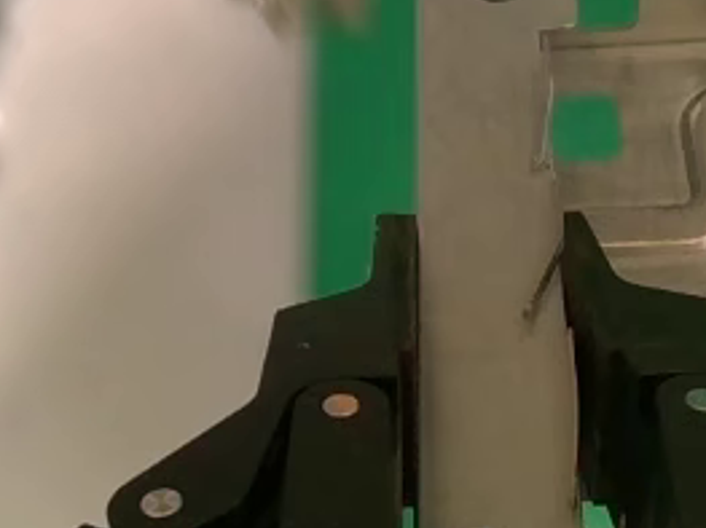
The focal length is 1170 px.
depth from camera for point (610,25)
Estimated at 8.1 inches.

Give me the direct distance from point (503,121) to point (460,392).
Roughly 1.8 inches.

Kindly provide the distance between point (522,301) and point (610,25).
It's about 2.9 inches.

